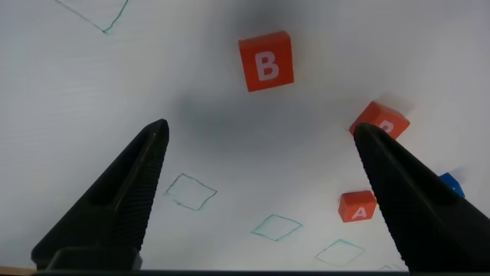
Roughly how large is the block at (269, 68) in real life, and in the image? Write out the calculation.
Real span ≈ 3.0 cm
Edges: (263, 36), (273, 87)
Apparent span = sqrt((273 - 263)^2 + (87 - 36)^2) = 52 px
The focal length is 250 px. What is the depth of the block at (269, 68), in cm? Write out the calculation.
Depth = focal length * real span / apparent span = 250 * 3.0 / 52 = 14.4 cm
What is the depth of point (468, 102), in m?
0.195
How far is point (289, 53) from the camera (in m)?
0.144
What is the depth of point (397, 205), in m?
0.090
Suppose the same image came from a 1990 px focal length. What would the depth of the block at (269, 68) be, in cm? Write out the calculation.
Depth = focal length * real span / apparent span = 1990 * 3.0 / 52 = 114.8 cm
